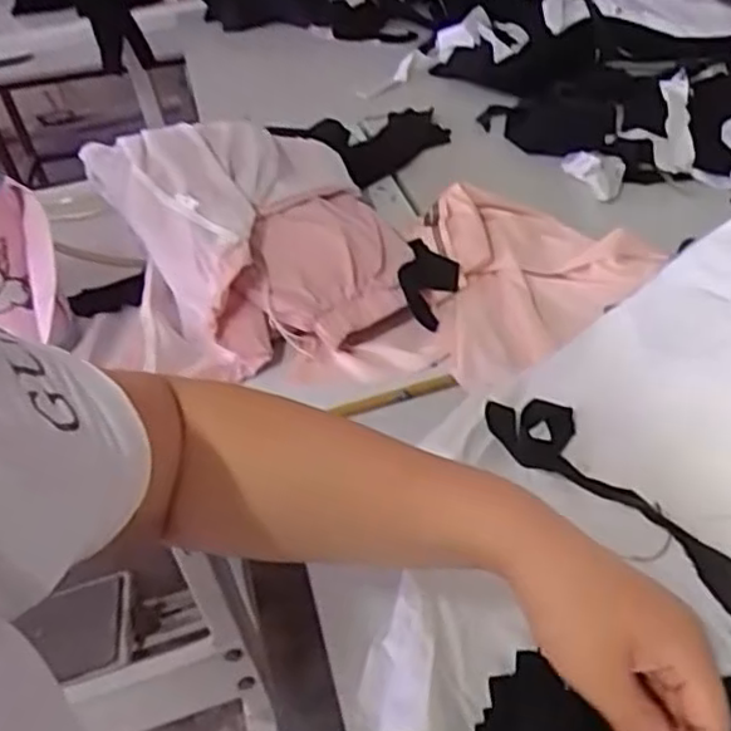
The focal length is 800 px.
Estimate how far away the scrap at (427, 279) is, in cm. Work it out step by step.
Opposite edges: (451, 258), (418, 322)
Actual size ≈ 6.3 cm
Size in the image = √((451 - 418)² + (322 - 258)²) = 72 px
Distance = focal length · actual size / size in the image = 800 · 6.3 / 72 = 70.0 cm
